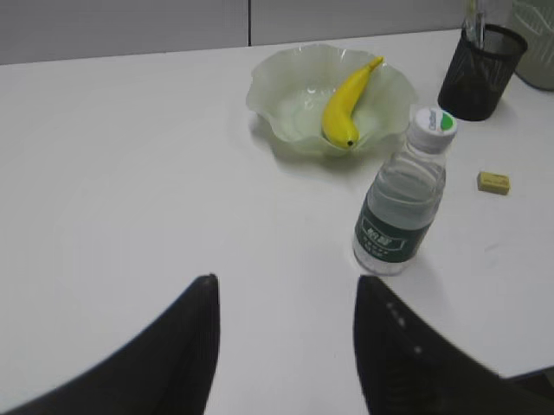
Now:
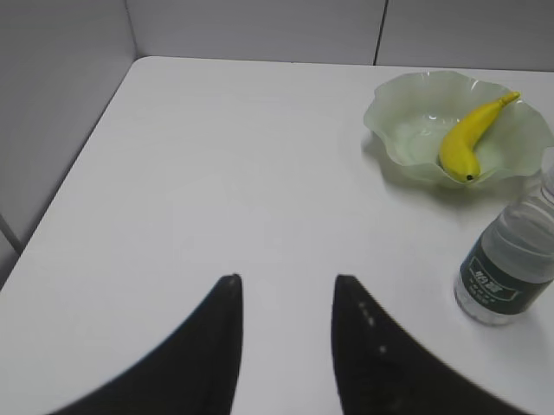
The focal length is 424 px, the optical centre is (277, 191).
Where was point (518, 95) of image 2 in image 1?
[382, 59]
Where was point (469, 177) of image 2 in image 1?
[350, 143]
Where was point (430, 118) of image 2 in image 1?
[309, 91]
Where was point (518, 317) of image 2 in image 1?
[409, 263]
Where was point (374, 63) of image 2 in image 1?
[249, 43]
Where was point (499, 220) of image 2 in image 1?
[378, 178]
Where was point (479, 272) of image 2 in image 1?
[370, 230]
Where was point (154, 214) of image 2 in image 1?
[35, 239]
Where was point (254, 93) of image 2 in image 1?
[129, 90]
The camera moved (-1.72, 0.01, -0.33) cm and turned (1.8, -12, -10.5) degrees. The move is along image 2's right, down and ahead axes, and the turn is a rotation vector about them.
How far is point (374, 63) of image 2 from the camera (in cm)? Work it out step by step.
In image 1: (249, 43)
Lens distortion: small
Without the rotation = (249, 43) rotated by (-1.8, 12, 10.5) degrees = (364, 61)
Shift in x = 364 - 374 = -10 px
Pixels from centre = 364 - 277 = 87 px
Depth = (focal length · move right - pixels from centre · move ahead) / shift = (424 · (-1.72) - 87 · (-0.33)) / (-10) = (-729.28 - (-28.71)) / (-10) = -700.57 / (-10) = 70.1 cm
